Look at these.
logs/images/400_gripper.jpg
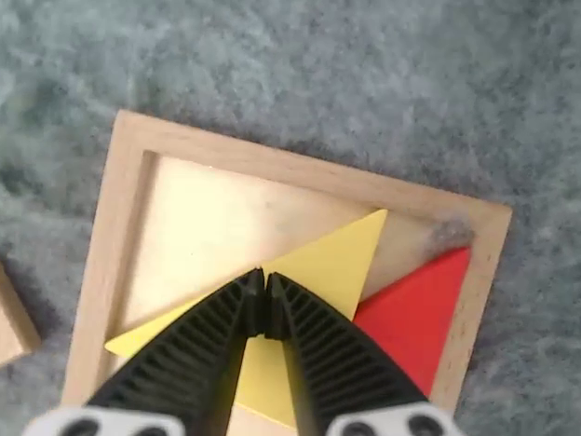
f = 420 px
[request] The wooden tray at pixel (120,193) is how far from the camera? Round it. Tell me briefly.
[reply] The wooden tray at pixel (120,193) sits about 5 inches away.
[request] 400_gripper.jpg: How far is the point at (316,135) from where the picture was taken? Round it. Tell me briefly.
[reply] Maybe 5 inches.
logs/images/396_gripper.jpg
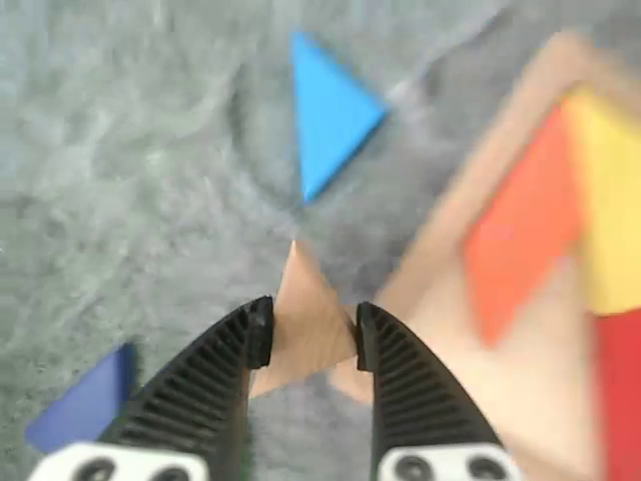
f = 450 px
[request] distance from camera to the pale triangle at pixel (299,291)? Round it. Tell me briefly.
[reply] Looks like 5 inches.
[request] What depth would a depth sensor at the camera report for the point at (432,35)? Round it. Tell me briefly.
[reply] Maybe 5 inches.
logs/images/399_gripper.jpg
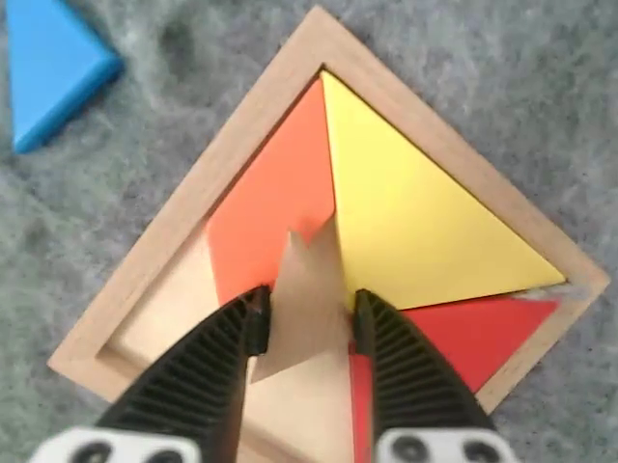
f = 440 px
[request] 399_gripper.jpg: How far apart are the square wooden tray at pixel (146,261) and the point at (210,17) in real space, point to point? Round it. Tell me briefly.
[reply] It's about 3 inches.
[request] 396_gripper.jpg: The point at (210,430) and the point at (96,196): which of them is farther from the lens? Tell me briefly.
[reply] I think the point at (96,196).
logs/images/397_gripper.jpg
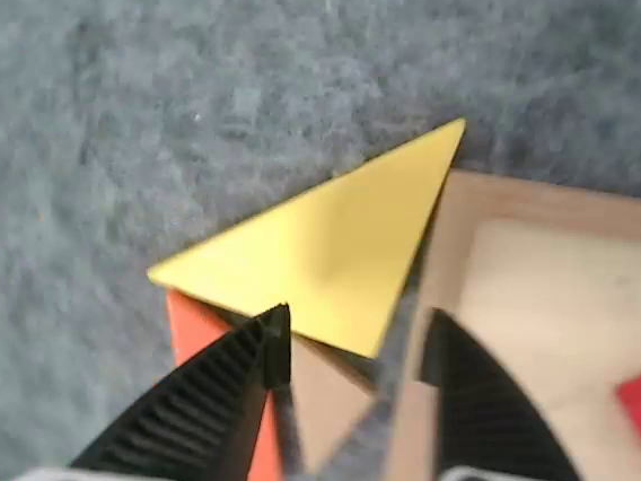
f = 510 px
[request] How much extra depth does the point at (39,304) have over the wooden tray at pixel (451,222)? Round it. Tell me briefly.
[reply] Depth difference is 1 inch.
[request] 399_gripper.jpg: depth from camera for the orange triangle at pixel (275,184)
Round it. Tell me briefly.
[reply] The depth is 5 inches.
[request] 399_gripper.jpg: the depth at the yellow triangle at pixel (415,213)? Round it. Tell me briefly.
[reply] Maybe 5 inches.
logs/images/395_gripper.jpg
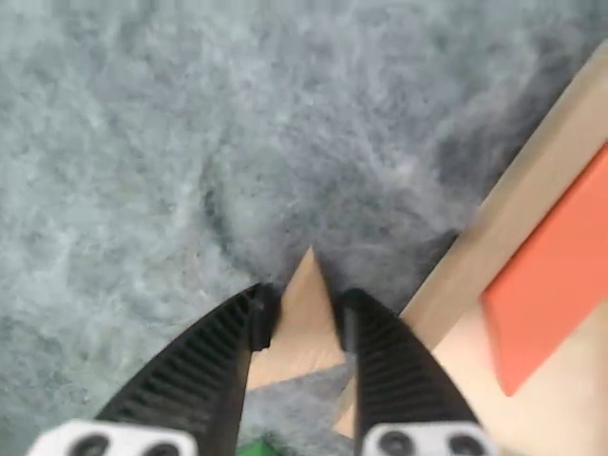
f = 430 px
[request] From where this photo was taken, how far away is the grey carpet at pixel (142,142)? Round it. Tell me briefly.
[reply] It's about 4 inches away.
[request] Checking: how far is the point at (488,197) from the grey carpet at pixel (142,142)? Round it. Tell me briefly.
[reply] 3 inches or so.
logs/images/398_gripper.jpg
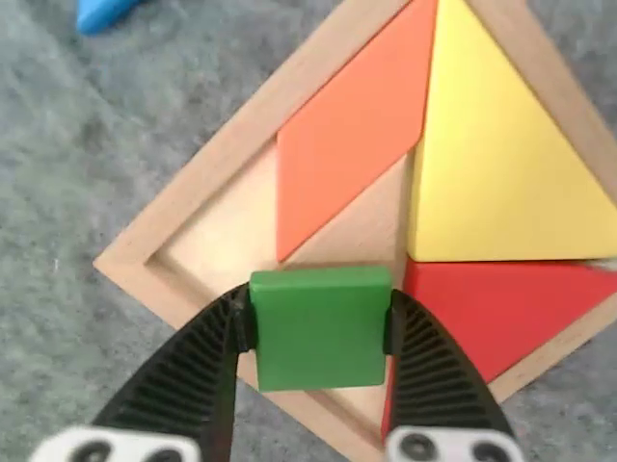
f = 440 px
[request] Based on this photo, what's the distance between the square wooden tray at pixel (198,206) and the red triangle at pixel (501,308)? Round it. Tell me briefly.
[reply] About 4 inches.
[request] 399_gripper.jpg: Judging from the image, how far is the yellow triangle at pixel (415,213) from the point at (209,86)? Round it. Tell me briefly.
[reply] Close to 3 inches.
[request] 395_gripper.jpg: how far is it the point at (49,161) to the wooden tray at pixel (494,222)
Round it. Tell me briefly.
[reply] Around 4 inches.
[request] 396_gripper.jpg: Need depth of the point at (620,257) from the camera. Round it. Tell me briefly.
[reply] It's roughly 5 inches from the lens.
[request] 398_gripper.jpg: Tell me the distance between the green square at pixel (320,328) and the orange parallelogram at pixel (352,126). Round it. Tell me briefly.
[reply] They're about 2 inches apart.
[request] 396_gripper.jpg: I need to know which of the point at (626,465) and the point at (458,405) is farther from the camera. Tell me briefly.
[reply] The point at (626,465) is further.
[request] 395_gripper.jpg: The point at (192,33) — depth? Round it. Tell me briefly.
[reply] Roughly 4 inches from the viewpoint.
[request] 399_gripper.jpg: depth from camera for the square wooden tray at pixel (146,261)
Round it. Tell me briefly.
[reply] I'd estimate 5 inches.
